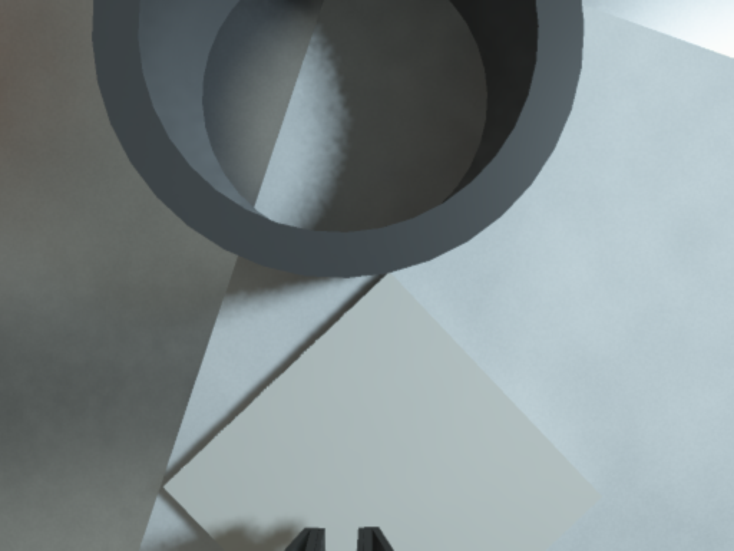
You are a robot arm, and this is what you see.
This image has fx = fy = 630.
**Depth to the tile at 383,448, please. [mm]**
163 millimeters

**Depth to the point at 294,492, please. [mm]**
163 millimeters

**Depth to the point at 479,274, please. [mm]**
168 millimeters

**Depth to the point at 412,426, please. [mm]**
163 millimeters

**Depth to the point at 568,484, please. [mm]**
164 millimeters

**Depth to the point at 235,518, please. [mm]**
163 millimeters

